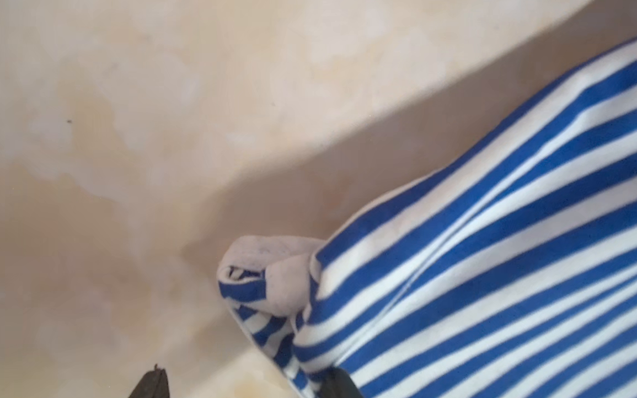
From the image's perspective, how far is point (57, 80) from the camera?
0.088m

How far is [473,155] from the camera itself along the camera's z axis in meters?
0.101

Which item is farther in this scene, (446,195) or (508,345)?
(508,345)

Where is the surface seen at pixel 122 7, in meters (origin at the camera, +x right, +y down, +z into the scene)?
(-0.052, -0.048, 0.089)

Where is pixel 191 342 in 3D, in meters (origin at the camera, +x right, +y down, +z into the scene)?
(-0.041, 0.042, 0.113)

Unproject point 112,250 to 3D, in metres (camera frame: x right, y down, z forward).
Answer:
(-0.062, 0.015, 0.102)

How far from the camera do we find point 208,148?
0.102 meters

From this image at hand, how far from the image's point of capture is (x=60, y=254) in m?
0.098

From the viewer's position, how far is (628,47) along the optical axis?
0.361 ft

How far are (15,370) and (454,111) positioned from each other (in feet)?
0.504

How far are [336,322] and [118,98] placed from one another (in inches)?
3.12

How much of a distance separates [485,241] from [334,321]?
4.9 cm

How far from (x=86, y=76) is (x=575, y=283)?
0.462 ft

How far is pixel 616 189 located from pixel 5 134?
6.46 inches

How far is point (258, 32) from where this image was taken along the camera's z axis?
0.099 m

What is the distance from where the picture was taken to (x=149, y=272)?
0.346 ft

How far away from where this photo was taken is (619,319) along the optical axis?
0.430 feet

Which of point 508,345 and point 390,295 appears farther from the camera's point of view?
point 508,345

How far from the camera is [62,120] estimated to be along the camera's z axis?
0.298 ft

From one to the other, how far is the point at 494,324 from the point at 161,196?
0.324 feet
